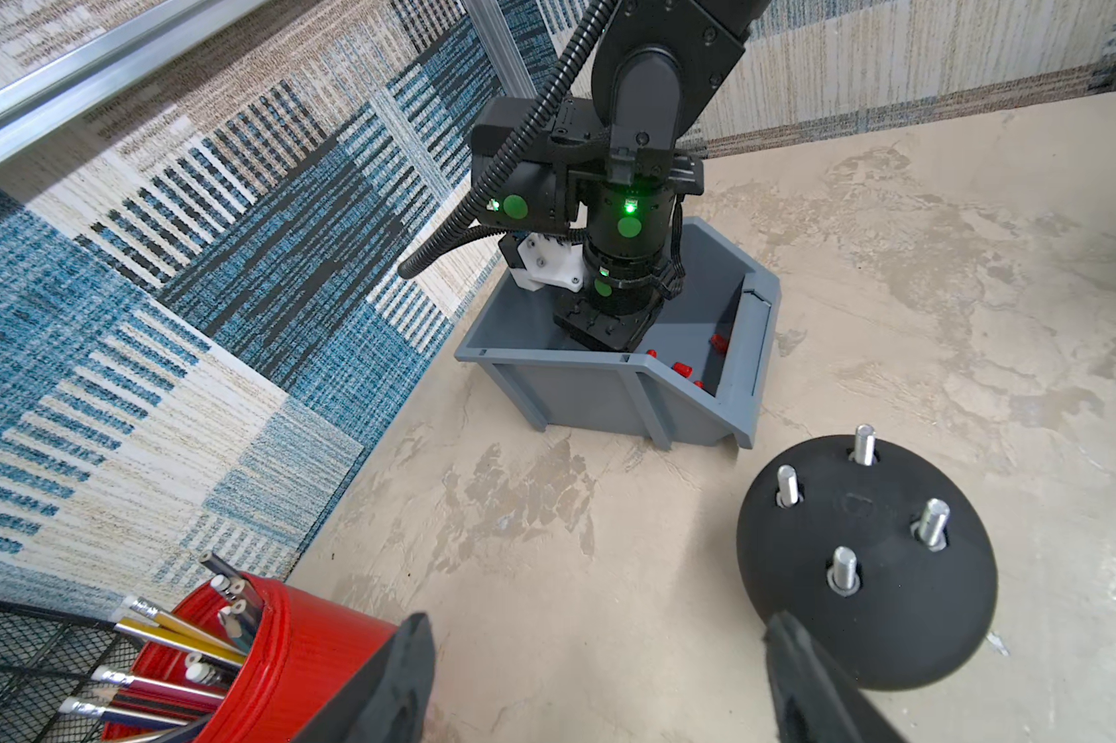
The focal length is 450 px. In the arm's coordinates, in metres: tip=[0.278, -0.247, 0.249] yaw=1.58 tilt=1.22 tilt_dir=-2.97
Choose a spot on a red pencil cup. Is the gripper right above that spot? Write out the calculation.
Red pencil cup: pixel (317, 641)
Spot straight below the gripper: (767, 740)
Offset right in the image: about -0.244 m
Offset up in the image: about 0.047 m
Image right, in the arm's axes = (cos(yaw), sin(yaw)) = (cos(1.58), sin(1.58)) = (-0.009, 1.000)
Image up, in the arm's axes = (-sin(yaw), cos(yaw)) = (-1.000, -0.009)
Move = offset right * image right + offset up * image up = -0.244 * (-0.009, 1.000) + 0.047 * (-1.000, -0.009) = (-0.045, -0.244) m
Target = tip + move = (0.278, -0.247) + (-0.045, -0.244) = (0.233, -0.491) m
Distance to move = sqrt((-0.045)^2 + (-0.244)^2) = 0.248 m
Lined up (within 0.02 m)? 0.248 >= 0.02, so no
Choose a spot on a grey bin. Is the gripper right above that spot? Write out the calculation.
Grey bin: pixel (568, 385)
Spot straight below the gripper: (767, 740)
Offset right in the image: about -0.096 m
Offset up in the image: about 0.220 m
Image right, in the arm's axes = (cos(yaw), sin(yaw)) = (cos(1.58), sin(1.58)) = (-0.009, 1.000)
Image up, in the arm's axes = (-sin(yaw), cos(yaw)) = (-1.000, -0.009)
Move = offset right * image right + offset up * image up = -0.096 * (-0.009, 1.000) + 0.220 * (-1.000, -0.009) = (-0.219, -0.098) m
Target = tip + move = (0.278, -0.247) + (-0.219, -0.098) = (0.059, -0.345) m
Distance to move = sqrt((-0.219)^2 + (-0.098)^2) = 0.240 m
Lined up (within 0.02 m)? 0.240 >= 0.02, so no
